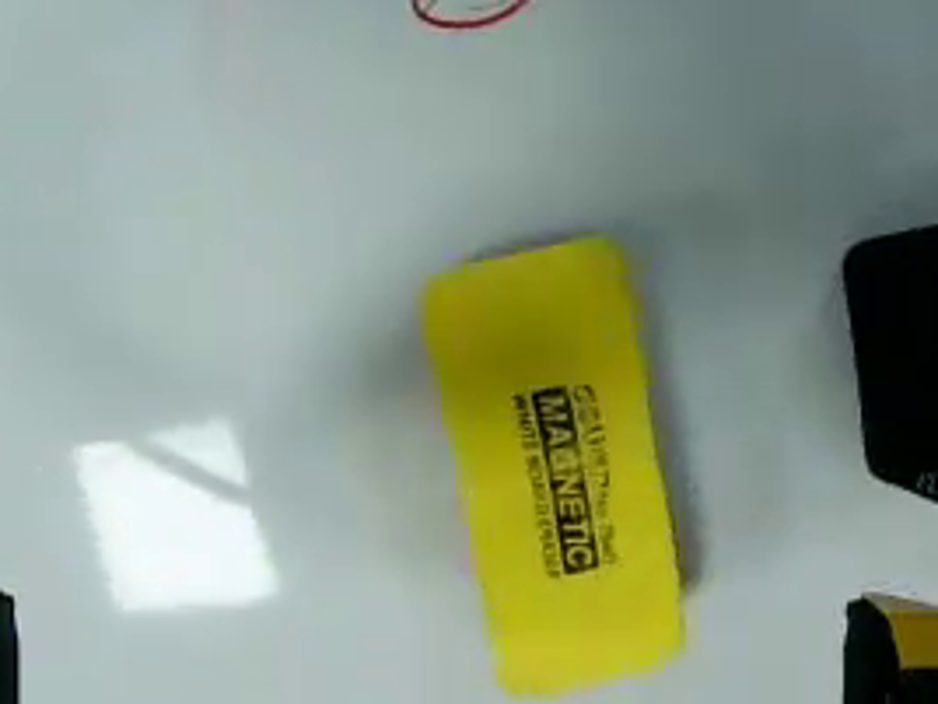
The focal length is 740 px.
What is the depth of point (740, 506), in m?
0.19
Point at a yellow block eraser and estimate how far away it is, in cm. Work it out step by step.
Pixel: (533, 334)
Endpoints: (461, 489), (656, 447)
Size in pixels = √((656 − 461)² + (489 − 447)²) = 199 px
Real size ≈ 4.7 cm
Depth = focal length × real size ÷ size in pixels = 740 × 4.7 ÷ 199 = 17.5 cm
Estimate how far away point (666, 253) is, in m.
0.19
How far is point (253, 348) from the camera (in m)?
0.20
